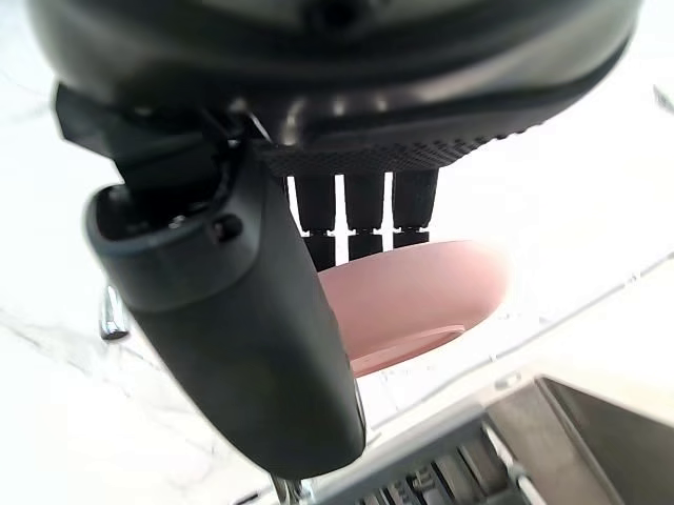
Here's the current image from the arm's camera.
**Question:** Give me the range from the camera to the plate seen at <421, 300>. In cm, please.
**Answer:** 11.4

**Question:** Please tell me the depth of the spot at pixel <572, 308> as seen from the camera. In cm, please.
**Answer:** 45.1

**Question:** Is the spot at pixel <657, 384> or is the spot at pixel <314, 406> the farther one from the camera?
**Answer:** spot at pixel <657, 384>

**Question:** Where along the depth axis is the spot at pixel <457, 258>, counting from the camera, in cm?
**Answer:** 11.7

**Question:** Which of the spot at pixel <538, 443> and the spot at pixel <502, 95> is the camera farther from?
**Answer:** spot at pixel <538, 443>

**Question:** quick q: the spot at pixel <101, 485> under 100 cm from the cam? Reply YES or NO.
**Answer:** YES

**Question:** What is the distance between the plate seen at <421, 300> and the spot at pixel <457, 258>, measured point to point, in cm?
**Answer:** 2.1

